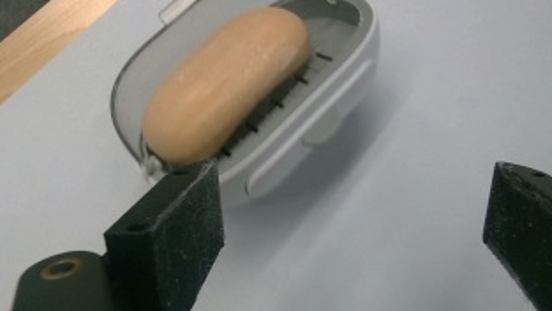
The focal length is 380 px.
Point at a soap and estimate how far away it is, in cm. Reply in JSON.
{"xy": [256, 50], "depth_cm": 16.5}
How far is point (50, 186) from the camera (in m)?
0.22
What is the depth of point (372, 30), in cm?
17.1
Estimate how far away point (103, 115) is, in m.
0.23
